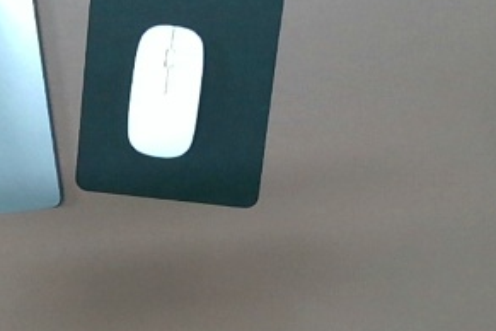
Q: The length of the mouse is what in centimetres?
A: 11.3 cm
Q: open gripper how much for the mouse in centimetres?
A: 5.8 cm
Q: Say the depth of the mouse. In centimetres, please.
A: 55.7 cm
